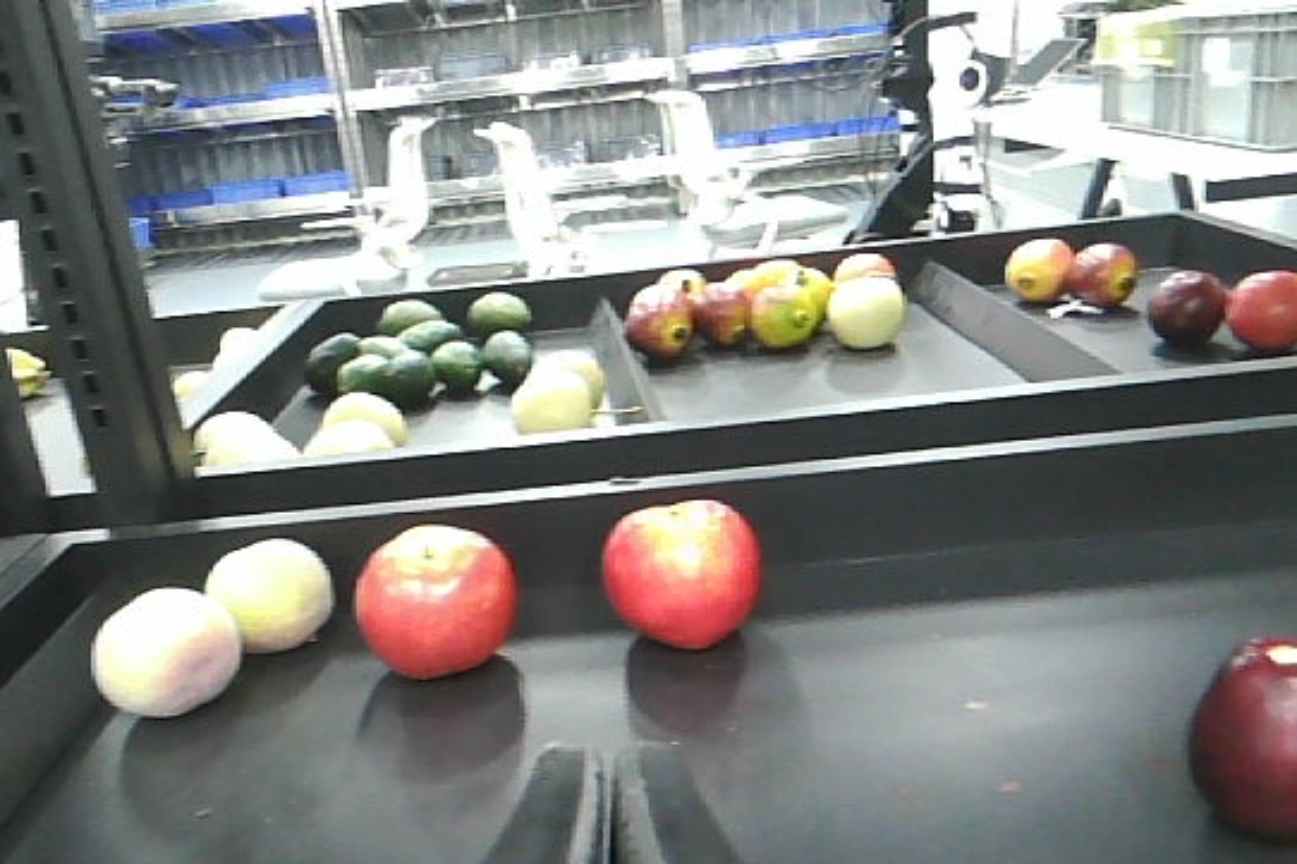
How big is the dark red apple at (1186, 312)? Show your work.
Physical size ≈ 7.4 cm
Endpoints: (1186, 271), (1186, 345)
Size in the image = 345 − 271 = 74 px
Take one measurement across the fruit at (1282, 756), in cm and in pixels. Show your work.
Physical size ≈ 8.3 cm
Endpoints: (1282, 640), (1282, 836)
Size in the image = 836 − 640 = 196 px
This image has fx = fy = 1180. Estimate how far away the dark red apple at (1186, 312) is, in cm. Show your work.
Depth = focal length × physical size ÷ size in the image = 1180 × 7.4 ÷ 74 = 118.0 cm
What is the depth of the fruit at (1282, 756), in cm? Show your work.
Depth = focal length × physical size ÷ size in the image = 1180 × 8.3 ÷ 196 = 50.0 cm
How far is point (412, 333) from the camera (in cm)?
144.9
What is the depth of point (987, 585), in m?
0.787
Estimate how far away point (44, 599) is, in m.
0.802
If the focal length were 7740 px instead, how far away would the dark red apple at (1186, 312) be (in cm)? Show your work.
Depth = focal length × physical size ÷ size in the image = 7740 × 7.4 ÷ 74 = 774.0 cm
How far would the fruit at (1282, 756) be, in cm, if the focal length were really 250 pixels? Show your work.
Depth = focal length × physical size ÷ size in the image = 250 × 8.3 ÷ 196 = 10.6 cm
